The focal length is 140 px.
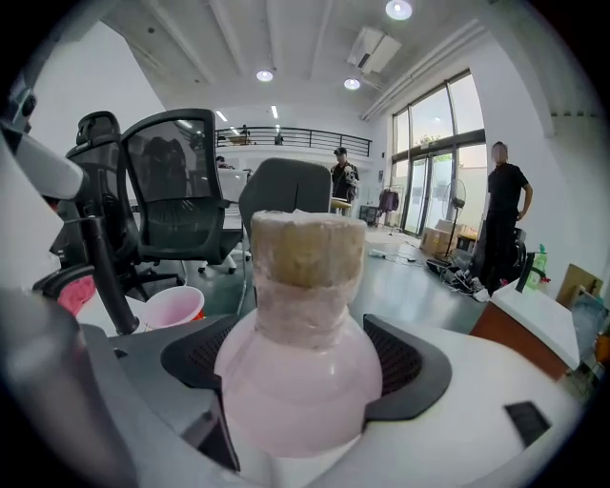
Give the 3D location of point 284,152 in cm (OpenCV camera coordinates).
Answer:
(-61.9, -302.3, 427.3)

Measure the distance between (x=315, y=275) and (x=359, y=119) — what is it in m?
6.348

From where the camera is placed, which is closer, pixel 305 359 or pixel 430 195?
pixel 305 359

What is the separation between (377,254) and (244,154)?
4895 millimetres

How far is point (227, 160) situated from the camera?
418.2cm

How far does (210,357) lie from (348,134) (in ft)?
19.592

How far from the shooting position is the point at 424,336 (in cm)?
60.8

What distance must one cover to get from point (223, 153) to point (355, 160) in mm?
4556

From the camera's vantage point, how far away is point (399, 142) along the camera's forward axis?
3.467 metres

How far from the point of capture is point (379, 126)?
378.8 centimetres

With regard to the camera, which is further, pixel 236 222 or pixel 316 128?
pixel 316 128

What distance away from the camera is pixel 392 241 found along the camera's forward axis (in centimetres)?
269.4

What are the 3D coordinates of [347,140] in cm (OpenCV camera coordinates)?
(154.4, -362.0, 432.2)

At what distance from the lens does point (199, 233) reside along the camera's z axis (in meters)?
0.534

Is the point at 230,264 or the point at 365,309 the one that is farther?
the point at 230,264

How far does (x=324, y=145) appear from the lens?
14.244ft

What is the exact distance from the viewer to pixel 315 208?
2.062 feet

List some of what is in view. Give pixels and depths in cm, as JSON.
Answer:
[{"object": "pink bottle", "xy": [302, 362], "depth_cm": 5.9}]
